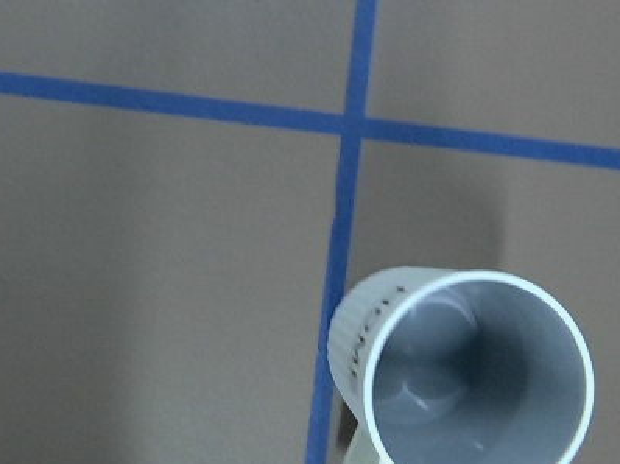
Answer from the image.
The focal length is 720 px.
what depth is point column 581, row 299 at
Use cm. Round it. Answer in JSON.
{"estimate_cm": 36}
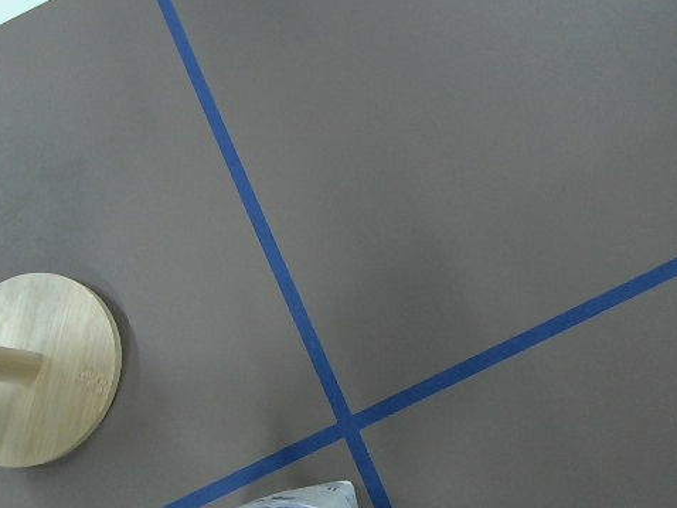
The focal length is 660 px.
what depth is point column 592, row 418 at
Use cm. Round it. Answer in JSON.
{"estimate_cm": 39}
